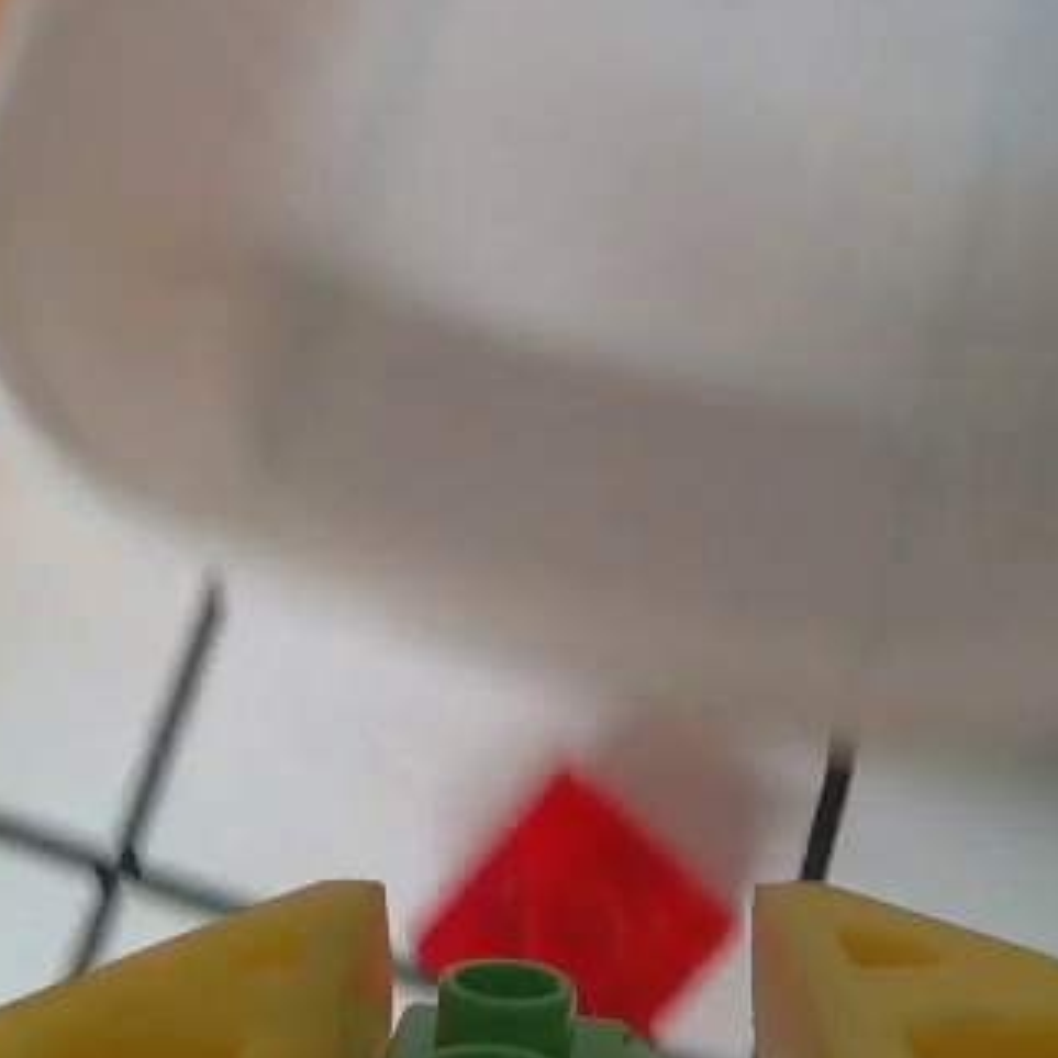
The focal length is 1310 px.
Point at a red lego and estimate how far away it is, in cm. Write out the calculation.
Position in the image: (578, 894)
Opposite edges: (486, 858), (667, 1002)
Size in pixels = √((667 - 486)² + (1002 - 858)²) = 231 px
Physical size ≈ 2.9 cm
Depth = focal length × physical size / size in pixels = 1310 × 2.9 / 231 = 16.4 cm
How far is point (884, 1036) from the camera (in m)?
0.07
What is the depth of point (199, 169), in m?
0.19
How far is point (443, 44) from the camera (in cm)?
22.4
